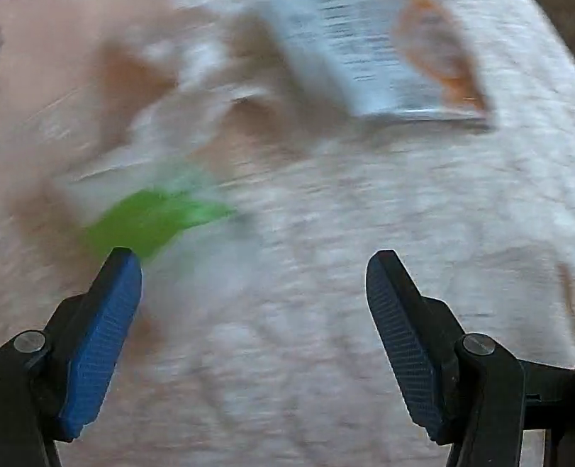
For this image, is pixel (301, 309) less than 3 inches away from the camera? True or false? Answer: False.
What's the distance to pixel (188, 295) from the camera position? Answer: I'd estimate 5.6 inches.
Could you estimate how far pixel (172, 156) is from the camera? Answer: I'd estimate 6.5 inches.
